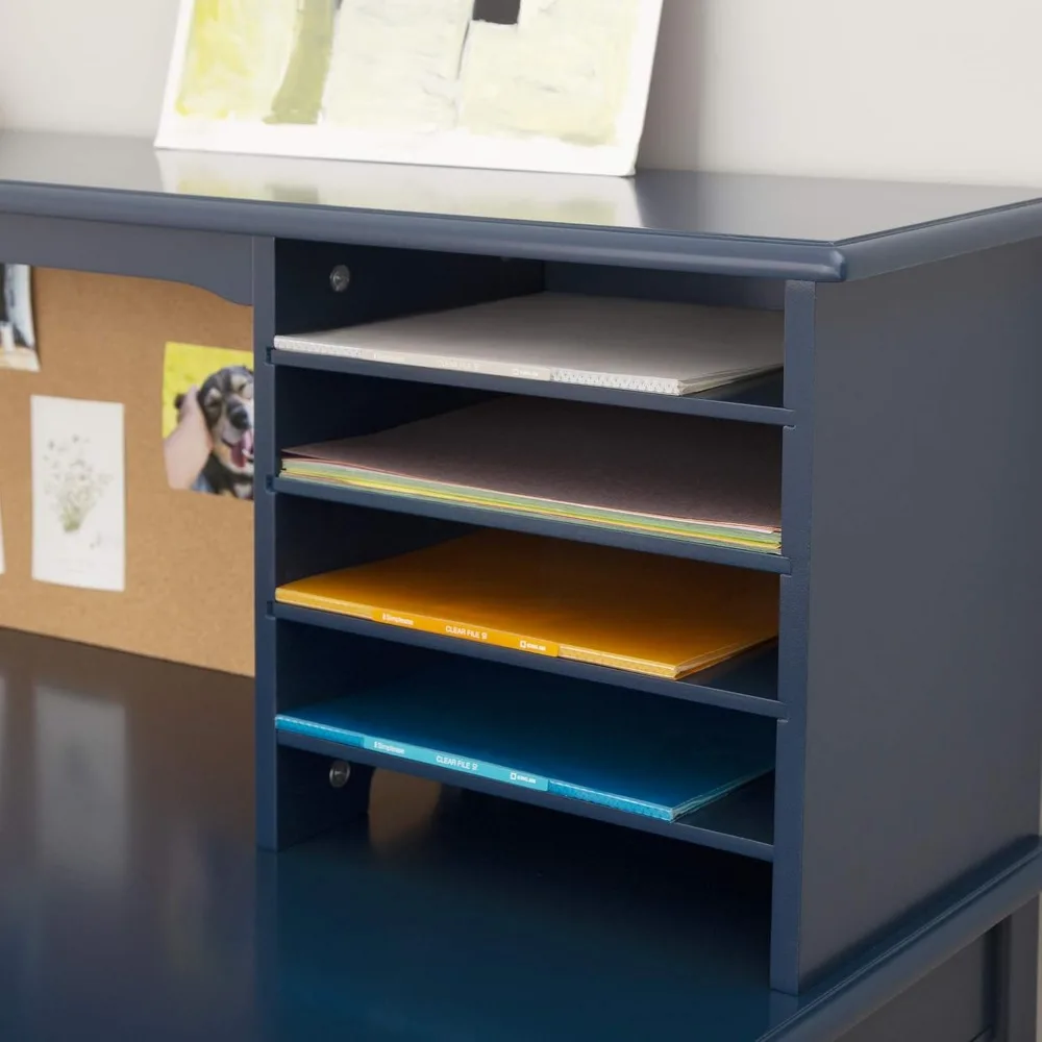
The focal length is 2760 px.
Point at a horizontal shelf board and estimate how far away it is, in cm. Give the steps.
Position in the image: (699, 403)
Opposite edges: (274, 362), (791, 412)
Size in the image = sqrt((791 - 274)**2 + (412 - 362)**2) = 519 px
Real size ~ 26.2 cm
Distance = focal length * real size / size in the image = 2760 * 26.2 / 519 = 139.3 cm
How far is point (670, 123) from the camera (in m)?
1.699
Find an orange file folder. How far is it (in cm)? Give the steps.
Position in the image: (559, 602)
Opposite edges: (283, 586), (775, 619)
Size in the image = sqrt((775 - 283)**2 + (619 - 586)**2) = 493 px
Real size ~ 27.6 cm
Distance = focal length * real size / size in the image = 2760 * 27.6 / 493 = 154.5 cm
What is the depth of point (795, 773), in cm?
136.8
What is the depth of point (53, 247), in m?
1.585
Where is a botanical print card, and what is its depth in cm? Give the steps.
Position in the image: (79, 493)
Opposite edges: (73, 399), (83, 587)
Size in the image = sqrt((83 - 73)**2 + (587 - 399)**2) = 188 px
Real size ~ 13.3 cm
Distance = focal length * real size / size in the image = 2760 * 13.3 / 188 = 195.3 cm
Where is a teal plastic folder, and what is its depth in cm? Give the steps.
Position in the image: (551, 736)
Opposite edges: (280, 715), (772, 765)
Size in the image = sqrt((772 - 280)**2 + (765 - 715)**2) = 495 px
Real size ~ 27.5 cm
Distance = focal length * real size / size in the image = 2760 * 27.5 / 495 = 153.3 cm
